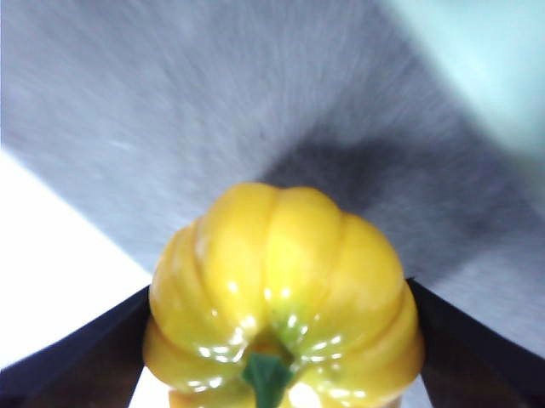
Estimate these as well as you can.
**What is the depth value of the spot at x=523, y=98 (centimetres)? Round it. Answer in a sentence.**
That's 13 centimeters.

**How far from the camera would you say the spot at x=41, y=55 is (centimetres)? Round it. Answer in a sentence.**
The camera is 14 centimeters from the spot at x=41, y=55.

**Depth to the spot at x=156, y=220, please. (in centimetres) Round it. Answer in a sentence.**
That's 17 centimeters.

**In this photo, does the spot at x=138, y=171 lie less than 10 centimeters from the point the shot was taken from?**
no

**Depth of the spot at x=421, y=57 from the viewer (centimetres)? Round it. Tell me briefly.**
13 centimeters, roughly.

**Is the gap between the camera and the spot at x=294, y=138 smaller than 30 centimeters?**
yes

**Range to the spot at x=426, y=181 (centimetres)? Round it. Tell me briefly.**
Approximately 14 centimeters.

